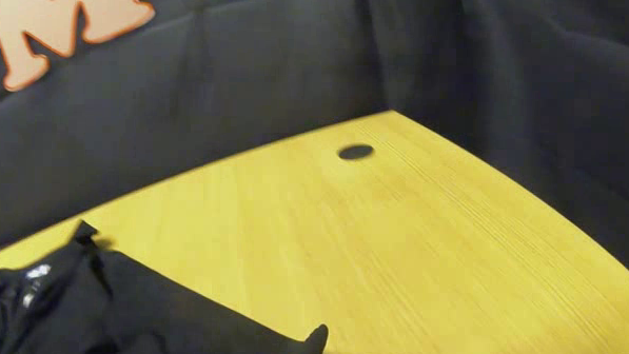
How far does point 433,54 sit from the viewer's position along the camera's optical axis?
2.175 feet

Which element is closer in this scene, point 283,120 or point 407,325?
point 407,325

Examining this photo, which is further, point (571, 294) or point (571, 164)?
point (571, 164)

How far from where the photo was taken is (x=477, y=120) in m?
0.750

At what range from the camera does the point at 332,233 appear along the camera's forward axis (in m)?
0.349

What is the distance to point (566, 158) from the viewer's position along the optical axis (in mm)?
595

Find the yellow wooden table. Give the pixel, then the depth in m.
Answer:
(451, 268), 0.271 m

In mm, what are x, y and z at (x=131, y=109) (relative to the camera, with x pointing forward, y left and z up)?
(596, 342, 168)

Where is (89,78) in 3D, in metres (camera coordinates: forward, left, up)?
(0.549, 0.419, 0.248)

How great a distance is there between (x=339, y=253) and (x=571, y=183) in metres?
0.596

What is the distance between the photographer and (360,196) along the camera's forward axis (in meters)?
0.402

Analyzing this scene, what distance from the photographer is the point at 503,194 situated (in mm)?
354

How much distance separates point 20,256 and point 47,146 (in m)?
0.265

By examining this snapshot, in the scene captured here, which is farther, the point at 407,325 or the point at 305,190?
the point at 305,190

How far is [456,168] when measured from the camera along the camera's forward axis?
0.424m

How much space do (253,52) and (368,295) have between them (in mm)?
527

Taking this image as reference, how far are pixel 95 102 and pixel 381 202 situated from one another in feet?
1.870

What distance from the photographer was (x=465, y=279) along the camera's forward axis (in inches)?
10.06
